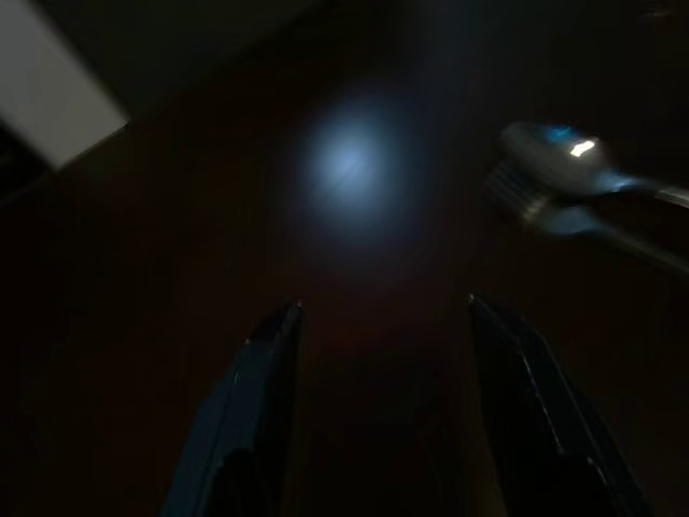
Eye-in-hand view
Operator: Guess how far the spot at pixel (604, 473) is from the lens. Measure in mm.
Robot: 63mm
Operator: Measure the straight-line distance from the spot at pixel (604, 473) to the spot at pixel (498, 140). Measure in mm.
Robot: 232mm
Operator: What's the z-distance of the spot at pixel (490, 173) from the camera in mm?
Robot: 258mm
Operator: Compute the depth of the spot at pixel (408, 212) in camera coordinates. Measure in mm.
Robot: 259mm
Operator: Checking: how far is the spot at pixel (605, 483) from the spot at pixel (365, 97) in mm?
Robot: 312mm
Operator: For this image, determine the depth of the spot at pixel (605, 483). Measure in mm.
Robot: 62mm
Operator: quick q: the spot at pixel (498, 140) under 180mm from the cam? Return a boolean.
Robot: false
Operator: Can you tell how far the spot at pixel (365, 97) is from the camera in mm?
Robot: 333mm
